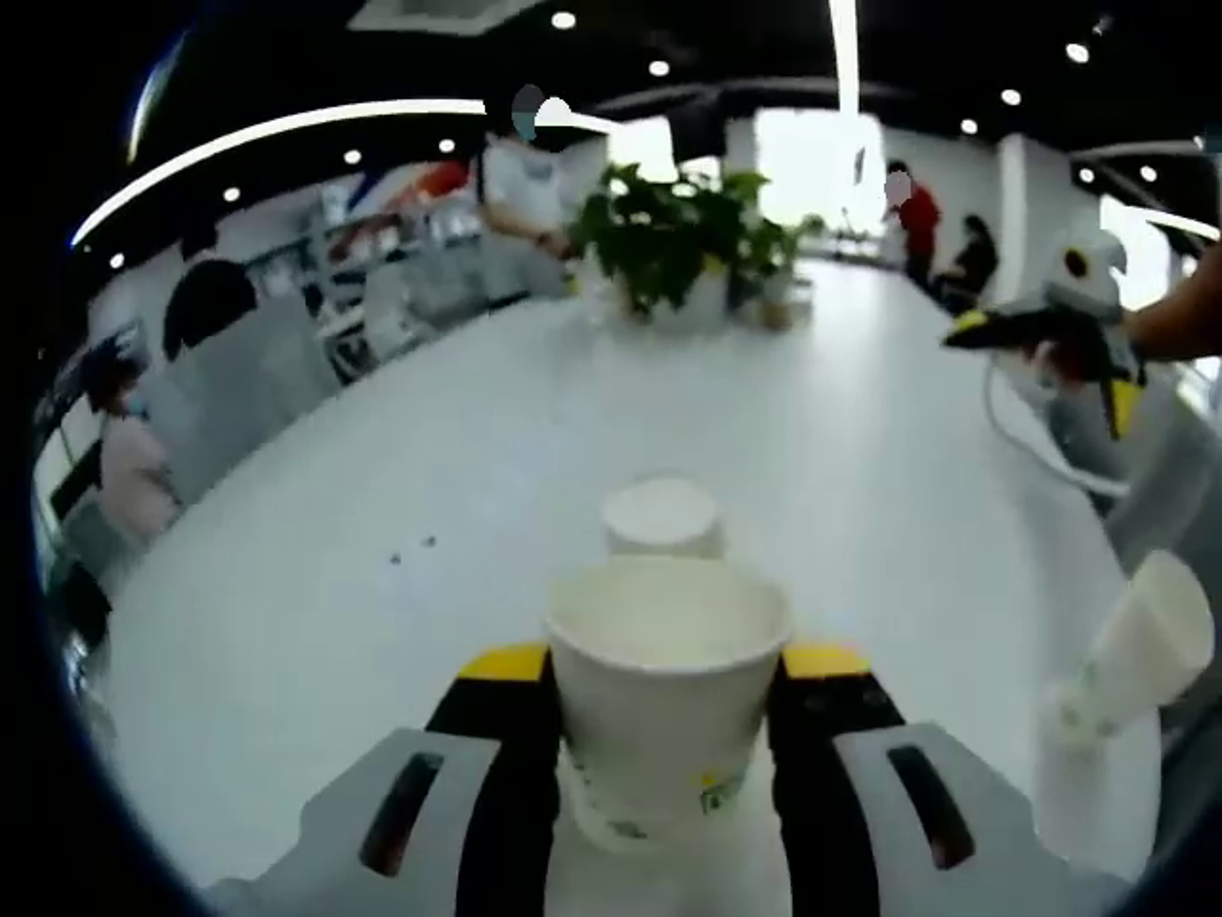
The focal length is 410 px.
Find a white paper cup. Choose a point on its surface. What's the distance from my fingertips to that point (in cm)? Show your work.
Where the fingertips would meet: at (644, 627), depth ~ 12.4 cm
White paper cup: at (659, 514), depth ~ 17.9 cm
Ahead = object depth - fingertip depth = 17.9 - 12.4 = 5.5 cm
Right of the fingertips ~ 0.6 cm
Down from the fingertips ~ -3.1 cm
Total distance = sqrt(ahead**2 + right**2 + down**2) = sqrt(5.5**2 + 0.6**2 + (-3.1)**2) = 6.3 cm
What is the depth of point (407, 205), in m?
3.610
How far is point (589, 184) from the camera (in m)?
4.616
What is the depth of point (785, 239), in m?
0.590
